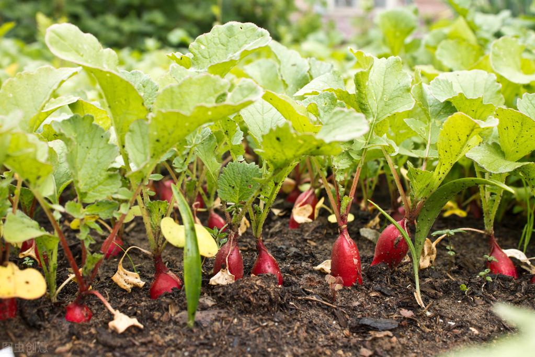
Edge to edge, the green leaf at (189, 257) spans 1 cm.
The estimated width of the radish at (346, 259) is 2 cm.
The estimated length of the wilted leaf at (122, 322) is 2 cm.
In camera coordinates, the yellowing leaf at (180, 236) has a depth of 46 cm.
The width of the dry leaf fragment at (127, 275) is 2 cm.
